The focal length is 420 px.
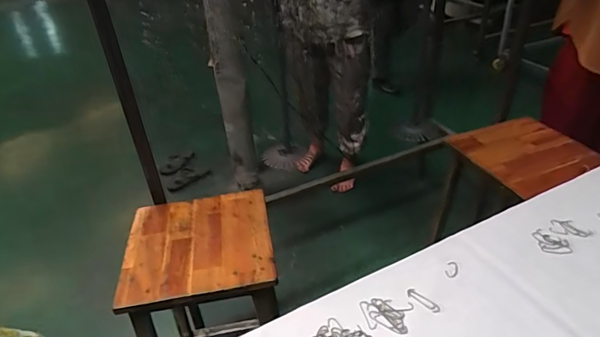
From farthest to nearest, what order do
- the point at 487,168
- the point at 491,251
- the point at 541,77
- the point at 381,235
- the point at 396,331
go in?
1. the point at 381,235
2. the point at 541,77
3. the point at 487,168
4. the point at 491,251
5. the point at 396,331

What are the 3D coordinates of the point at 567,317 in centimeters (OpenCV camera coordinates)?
(33.0, 18.4, 51.9)

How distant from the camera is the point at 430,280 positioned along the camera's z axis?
0.57 meters

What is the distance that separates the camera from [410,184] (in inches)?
73.31

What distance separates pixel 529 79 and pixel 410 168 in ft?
1.94

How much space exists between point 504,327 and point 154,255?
0.64m

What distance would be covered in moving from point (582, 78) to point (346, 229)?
3.361 ft

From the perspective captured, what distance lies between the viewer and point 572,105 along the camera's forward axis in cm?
125.3

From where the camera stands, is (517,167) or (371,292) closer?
(371,292)

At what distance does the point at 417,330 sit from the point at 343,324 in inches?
3.55

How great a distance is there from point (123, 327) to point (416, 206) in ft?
4.11

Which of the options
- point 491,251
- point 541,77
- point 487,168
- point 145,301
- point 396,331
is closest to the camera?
point 396,331

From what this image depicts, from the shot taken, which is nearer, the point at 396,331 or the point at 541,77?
the point at 396,331

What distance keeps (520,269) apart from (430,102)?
1429mm

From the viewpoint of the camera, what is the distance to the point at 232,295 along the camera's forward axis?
805 millimetres

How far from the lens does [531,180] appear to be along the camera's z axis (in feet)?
3.28

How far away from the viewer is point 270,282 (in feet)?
2.62

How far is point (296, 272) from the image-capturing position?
1.77m

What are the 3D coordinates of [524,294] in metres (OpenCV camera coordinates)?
(0.292, 0.164, 0.547)

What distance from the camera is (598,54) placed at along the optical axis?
1104 millimetres

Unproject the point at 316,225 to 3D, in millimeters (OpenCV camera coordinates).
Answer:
(70, 249, 1833)

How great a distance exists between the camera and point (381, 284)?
56.4 centimetres

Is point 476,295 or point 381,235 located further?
point 381,235
